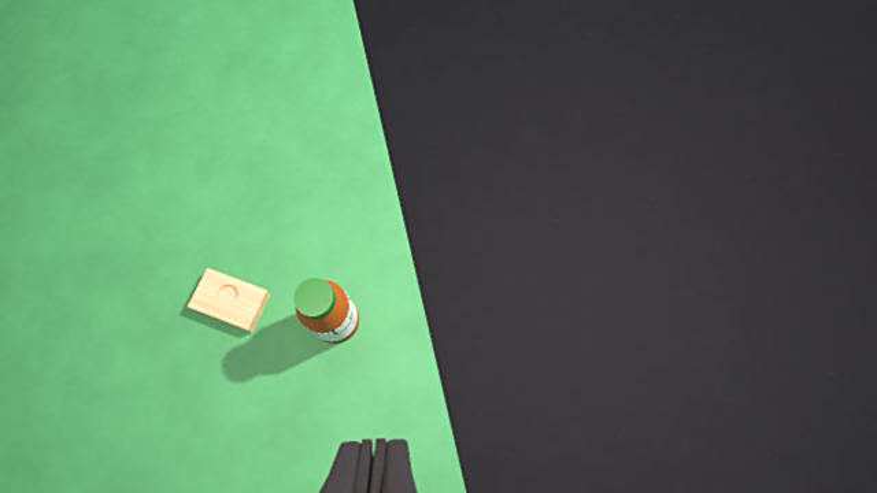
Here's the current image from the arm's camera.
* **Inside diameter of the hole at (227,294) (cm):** 1.9
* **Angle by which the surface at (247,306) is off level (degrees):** 0
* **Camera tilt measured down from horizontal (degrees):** 72
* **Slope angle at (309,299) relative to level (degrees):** 0
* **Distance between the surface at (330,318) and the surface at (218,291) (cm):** 13.8
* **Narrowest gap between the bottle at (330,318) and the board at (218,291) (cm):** 4.6
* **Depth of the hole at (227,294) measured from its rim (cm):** 0.3
